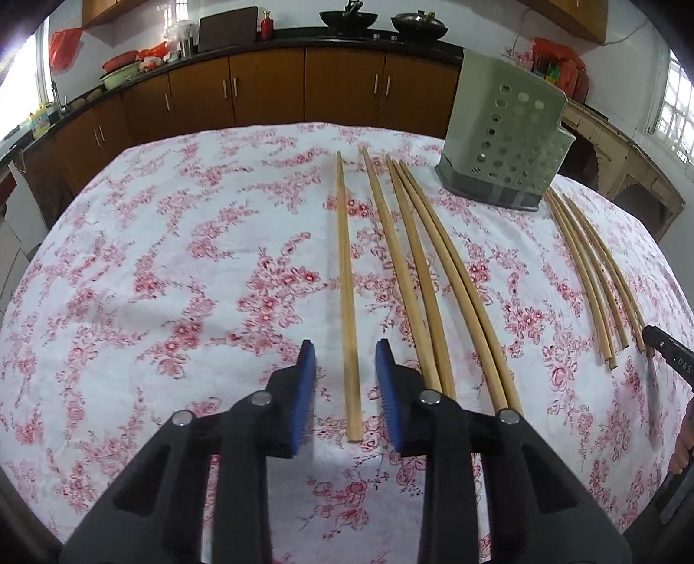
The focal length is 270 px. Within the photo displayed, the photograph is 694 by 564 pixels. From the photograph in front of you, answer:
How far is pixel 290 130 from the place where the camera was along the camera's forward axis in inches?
12.22

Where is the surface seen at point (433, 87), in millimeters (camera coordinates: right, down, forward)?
(439, -986, 1026)

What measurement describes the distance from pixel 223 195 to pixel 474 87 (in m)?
0.24

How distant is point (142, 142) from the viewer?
1141 mm

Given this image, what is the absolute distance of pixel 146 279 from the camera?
5.98 inches

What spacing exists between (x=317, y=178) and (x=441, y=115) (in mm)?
1323

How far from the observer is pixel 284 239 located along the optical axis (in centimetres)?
18.2

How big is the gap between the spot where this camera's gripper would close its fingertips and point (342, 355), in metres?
0.005

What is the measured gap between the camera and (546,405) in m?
0.12

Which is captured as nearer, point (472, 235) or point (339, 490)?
point (339, 490)

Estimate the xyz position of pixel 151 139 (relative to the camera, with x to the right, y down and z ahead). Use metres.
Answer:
(-1.207, -0.895, 1.141)

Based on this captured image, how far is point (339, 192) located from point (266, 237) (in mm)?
78

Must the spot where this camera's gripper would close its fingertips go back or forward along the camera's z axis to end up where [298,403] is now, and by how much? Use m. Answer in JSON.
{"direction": "back", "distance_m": 0.051}

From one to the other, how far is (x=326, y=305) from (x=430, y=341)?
62mm

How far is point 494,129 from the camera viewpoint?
18.0cm

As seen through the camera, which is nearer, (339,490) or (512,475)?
(512,475)

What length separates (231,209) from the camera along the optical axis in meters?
0.20

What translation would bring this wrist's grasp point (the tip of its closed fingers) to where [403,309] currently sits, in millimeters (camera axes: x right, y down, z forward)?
(34, -20, 24)

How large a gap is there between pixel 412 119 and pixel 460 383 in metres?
1.43

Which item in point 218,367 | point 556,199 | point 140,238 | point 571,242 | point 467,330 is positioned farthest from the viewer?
point 556,199

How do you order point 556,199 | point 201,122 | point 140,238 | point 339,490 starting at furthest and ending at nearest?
1. point 201,122
2. point 556,199
3. point 140,238
4. point 339,490

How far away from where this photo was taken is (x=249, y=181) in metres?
0.23

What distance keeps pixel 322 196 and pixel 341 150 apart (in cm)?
10.0

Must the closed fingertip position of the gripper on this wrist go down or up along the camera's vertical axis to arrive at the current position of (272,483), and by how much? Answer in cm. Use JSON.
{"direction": "down", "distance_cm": 5.5}

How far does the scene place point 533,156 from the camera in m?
0.19

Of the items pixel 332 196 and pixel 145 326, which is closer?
pixel 145 326

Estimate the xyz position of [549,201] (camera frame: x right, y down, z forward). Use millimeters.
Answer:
(272, -109, 267)
